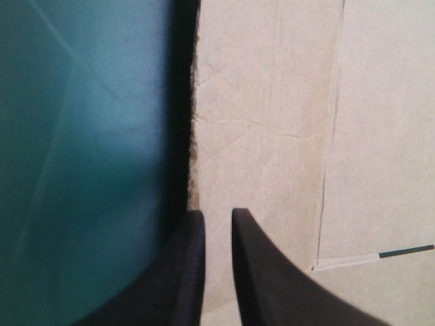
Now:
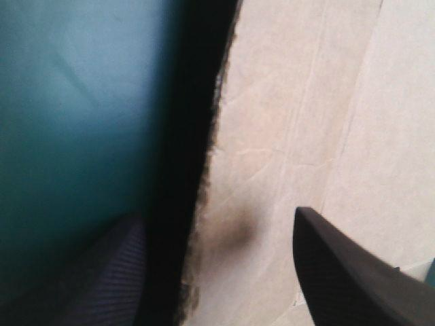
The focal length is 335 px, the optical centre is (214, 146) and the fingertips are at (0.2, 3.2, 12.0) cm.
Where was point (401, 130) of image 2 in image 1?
[397, 109]
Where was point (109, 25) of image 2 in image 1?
[121, 46]
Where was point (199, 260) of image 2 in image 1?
[198, 201]
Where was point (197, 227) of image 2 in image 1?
[192, 176]
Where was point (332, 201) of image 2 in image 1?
[333, 174]
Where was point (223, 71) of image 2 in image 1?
[194, 63]
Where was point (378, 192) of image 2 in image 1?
[385, 167]
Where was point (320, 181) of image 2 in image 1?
[310, 153]
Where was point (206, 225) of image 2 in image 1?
[199, 175]
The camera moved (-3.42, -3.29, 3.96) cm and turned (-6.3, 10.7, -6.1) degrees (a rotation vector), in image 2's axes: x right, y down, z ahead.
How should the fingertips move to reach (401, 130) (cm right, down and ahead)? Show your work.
Match in image 1: (397, 109)
Lens distortion: small
Without the rotation = (397, 109) rotated by (6.3, -10.7, 6.1) degrees = (329, 91)
Disparity in x = 329 - 401 = -72 px
Pixels from centre = 329 - 214 = 115 px
Depth = (focal length * move right - pixels from centre * move ahead) / disparity = (335 * (-3.42) - 115 * 3.96) / (-72) = (-1145.7 - 455.4) / (-72) = -1601.1 / (-72) = 22.2 cm
Right of the camera: about 12.2 cm
Down from the camera: about -1.0 cm
From the fingertips = (right, down, depth) - fingertips = (12.2, -1.0, 22.2) - (0.2, 3.2, 12.0) = (12.0, -4.2, 10.2) cm
Would the fingertips close on that exact spot? no
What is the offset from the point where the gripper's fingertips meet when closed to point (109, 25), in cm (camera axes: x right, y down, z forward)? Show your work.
Match in image 1: (121, 46)
Lens distortion: small
Without the rotation = (121, 46) rotated by (6.3, -10.7, 6.1) degrees = (58, -19)
Disparity in x = 58 - 109 = -51 px
Pixels from centre = 58 - 214 = -156 px
Depth = (focal length * move right - pixels from centre * move ahead) / disparity = (335 * (-3.42) - (-156) * 3.96) / (-51) = (-1145.7 - (-617.76)) / (-51) = -527.94 / (-51) = 10.4 cm
Right of the camera = (x - centre x) * depth / focal length = (109 - 214) * 10.4 / 335 = -3.3 cm
Down from the camera = (y - centre y) * depth / focal length = (25 - 146) * 10.4 / 335 = -3.8 cm
From the fingertips = (right, down, depth) - fingertips = (-3.3, -3.8, 10.4) - (0.2, 3.2, 12.0) = (-3.5, -7.0, -1.6) cm
Would the fingertips close on that exact spot? no
